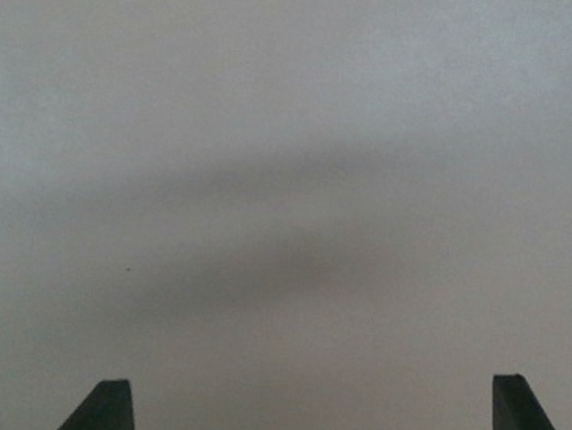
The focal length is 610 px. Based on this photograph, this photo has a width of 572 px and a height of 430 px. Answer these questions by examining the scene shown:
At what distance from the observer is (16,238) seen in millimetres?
615

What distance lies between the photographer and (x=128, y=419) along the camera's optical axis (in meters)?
0.158

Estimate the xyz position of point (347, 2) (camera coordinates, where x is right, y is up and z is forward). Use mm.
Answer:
(54, 187, 519)

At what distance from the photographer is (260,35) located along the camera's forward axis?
0.538 meters

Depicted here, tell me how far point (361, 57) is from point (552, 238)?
0.777 feet

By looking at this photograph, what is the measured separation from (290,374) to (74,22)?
382mm

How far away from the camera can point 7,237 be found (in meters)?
0.616

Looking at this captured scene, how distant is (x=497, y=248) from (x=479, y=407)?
0.505ft

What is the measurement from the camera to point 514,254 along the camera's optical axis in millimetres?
538

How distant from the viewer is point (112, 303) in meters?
0.612

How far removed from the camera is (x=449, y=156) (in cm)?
53.1

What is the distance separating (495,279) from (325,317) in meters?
0.161

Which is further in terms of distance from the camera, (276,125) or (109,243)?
(109,243)

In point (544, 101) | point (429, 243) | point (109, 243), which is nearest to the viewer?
point (544, 101)

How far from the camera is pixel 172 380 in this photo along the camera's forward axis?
2.026 feet

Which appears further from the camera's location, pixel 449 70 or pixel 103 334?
pixel 103 334

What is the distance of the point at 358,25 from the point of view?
52.2 centimetres

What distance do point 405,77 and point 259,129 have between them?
0.459 feet

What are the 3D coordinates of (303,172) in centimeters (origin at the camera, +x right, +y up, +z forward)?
(1.7, 3.9, 55.6)

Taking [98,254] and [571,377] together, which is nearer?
[571,377]

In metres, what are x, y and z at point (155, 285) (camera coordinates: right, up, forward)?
(-0.122, -0.066, 0.602)

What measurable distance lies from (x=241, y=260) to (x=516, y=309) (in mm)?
257

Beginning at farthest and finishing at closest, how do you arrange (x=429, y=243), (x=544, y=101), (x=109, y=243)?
(x=109, y=243) → (x=429, y=243) → (x=544, y=101)
